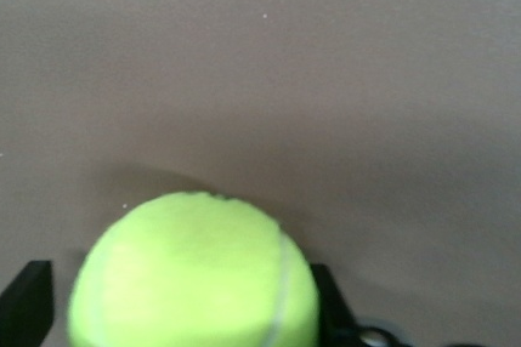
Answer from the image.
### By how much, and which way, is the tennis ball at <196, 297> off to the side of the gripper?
0.6 cm right.

